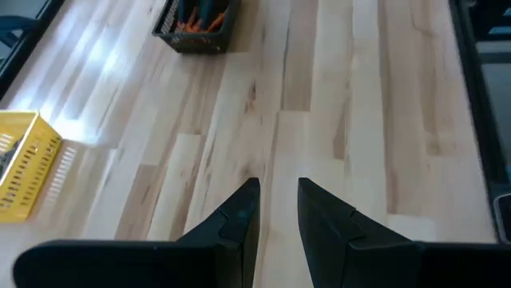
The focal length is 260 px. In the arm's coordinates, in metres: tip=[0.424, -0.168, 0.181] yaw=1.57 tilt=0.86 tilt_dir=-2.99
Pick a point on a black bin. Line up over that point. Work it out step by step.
Black bin: pixel (197, 43)
Spot straight below the gripper: (299, 247)
Error right in the picture ≈ -0.126 m
Error up in the picture ≈ 0.284 m
Picture right, in the arm's axes = (cos(yaw), sin(yaw)) = (cos(1.57), sin(1.57)) = (0.001, 1.000)
Picture up, in the arm's axes = (-sin(yaw), cos(yaw)) = (-1.000, 0.001)
Move = error right × picture right + error up × picture up = -0.126 × (0.001, 1.000) + 0.284 × (-1.000, 0.001) = (-0.284, -0.126) m
Target = tip + move = (0.424, -0.168) + (-0.284, -0.126) = (0.140, -0.294) m
Length of the move = √((-0.284)² + (-0.126)²) = 0.311 m
Lined up before moving (within 0.02 m)? 0.311 ≥ 0.02, so no
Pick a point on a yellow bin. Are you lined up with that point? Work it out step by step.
Yellow bin: pixel (17, 184)
Spot straight below the gripper: (299, 247)
Error right in the picture ≈ -0.348 m
Error up in the picture ≈ 0.079 m
Picture right, in the arm's axes = (cos(yaw), sin(yaw)) = (cos(1.57), sin(1.57)) = (0.001, 1.000)
Picture up, in the arm's axes = (-sin(yaw), cos(yaw)) = (-1.000, 0.001)
Move = error right × picture right + error up × picture up = -0.348 × (0.001, 1.000) + 0.079 × (-1.000, 0.001) = (-0.079, -0.348) m
Target = tip + move = (0.424, -0.168) + (-0.079, -0.348) = (0.345, -0.516) m
Length of the move = √((-0.079)² + (-0.348)²) = 0.357 m
Lined up (within 0.02 m)? 0.357 ≥ 0.02, so no
